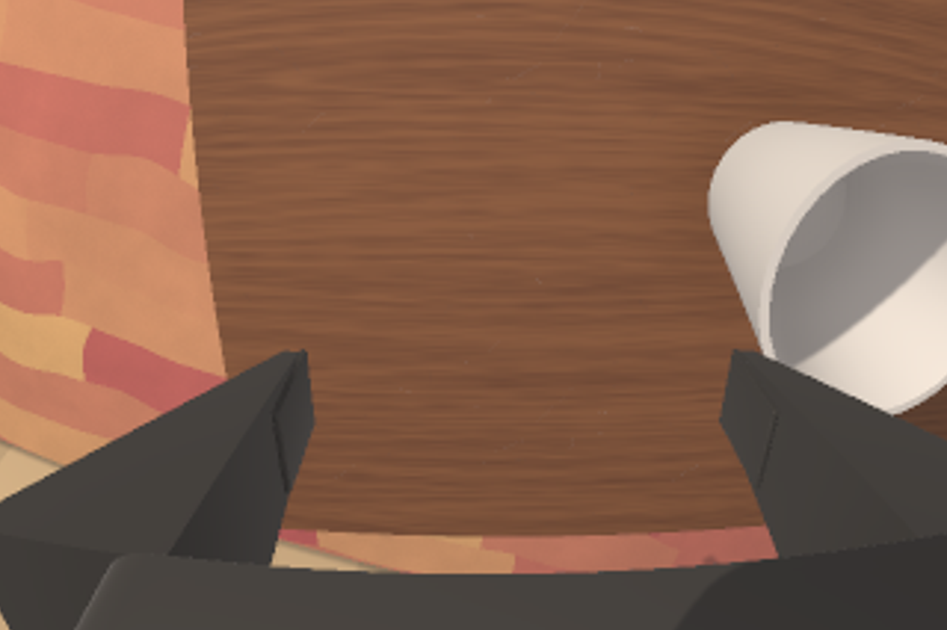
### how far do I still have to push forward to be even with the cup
11.6 centimeters

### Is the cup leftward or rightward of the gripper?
right

